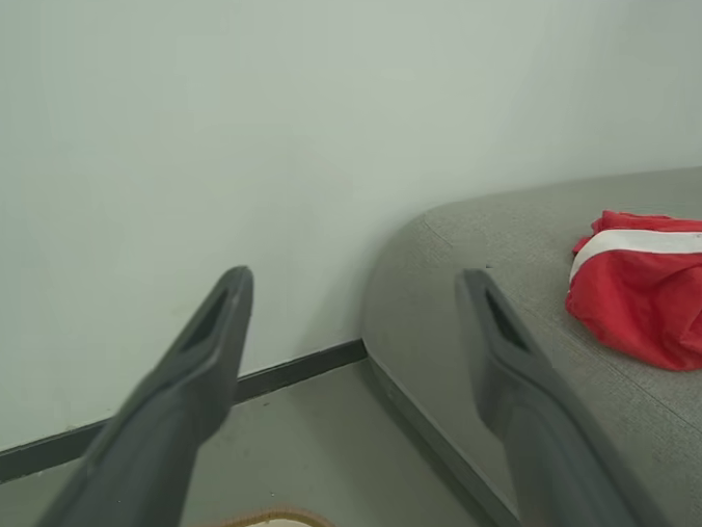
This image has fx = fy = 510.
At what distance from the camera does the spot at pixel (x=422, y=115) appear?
66.6 cm

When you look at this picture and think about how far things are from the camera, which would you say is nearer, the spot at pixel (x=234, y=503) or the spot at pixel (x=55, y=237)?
the spot at pixel (x=55, y=237)

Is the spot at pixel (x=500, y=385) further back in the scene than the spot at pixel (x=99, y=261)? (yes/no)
no

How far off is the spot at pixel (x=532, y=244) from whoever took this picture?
60.3 cm

